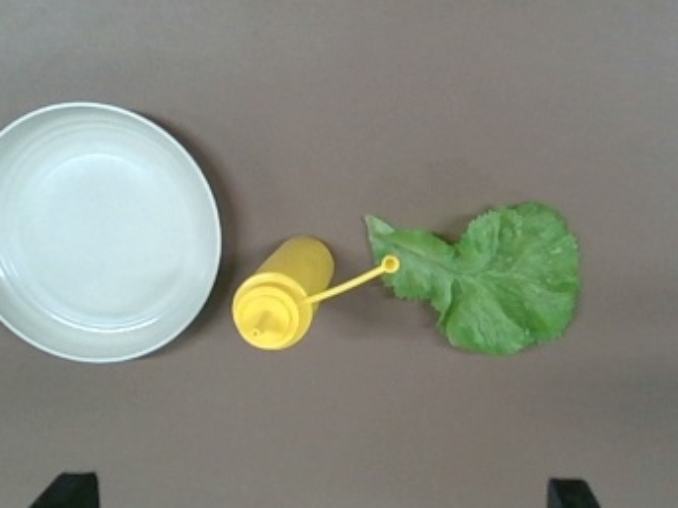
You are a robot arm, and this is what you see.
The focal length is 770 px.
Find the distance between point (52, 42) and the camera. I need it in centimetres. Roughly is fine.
I'd say 58 cm.
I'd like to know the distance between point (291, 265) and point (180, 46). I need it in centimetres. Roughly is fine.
It comes to 20 cm.
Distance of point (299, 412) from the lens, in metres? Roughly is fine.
I'd say 0.62 m.
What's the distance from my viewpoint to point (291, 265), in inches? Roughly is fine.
It's about 19 in away.
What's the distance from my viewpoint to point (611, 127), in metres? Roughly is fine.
Roughly 0.55 m.
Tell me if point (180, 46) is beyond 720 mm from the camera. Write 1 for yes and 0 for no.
0
